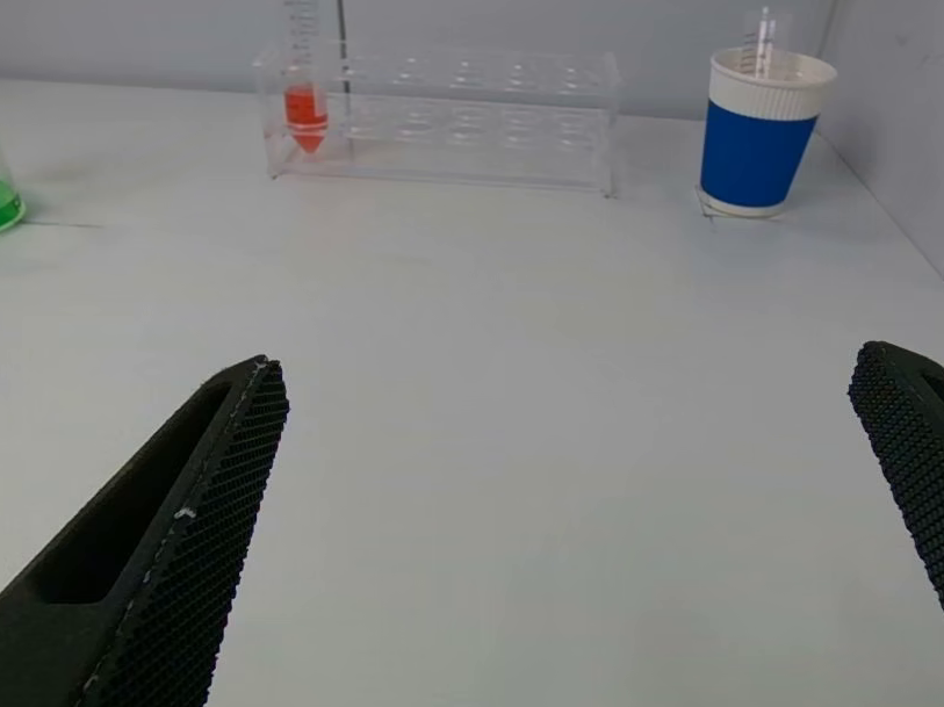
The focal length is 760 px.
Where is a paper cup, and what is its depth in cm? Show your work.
Pixel: (761, 108)
Endpoints: (759, 216), (772, 79)
Size in pixels = √((772 - 759)² + (216 - 79)²) = 138 px
Real size ≈ 8.8 cm
Depth = focal length × real size / size in pixels = 760 × 8.8 / 138 = 48.5 cm
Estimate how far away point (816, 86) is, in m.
0.44
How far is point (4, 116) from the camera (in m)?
0.59
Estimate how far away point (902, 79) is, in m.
0.51
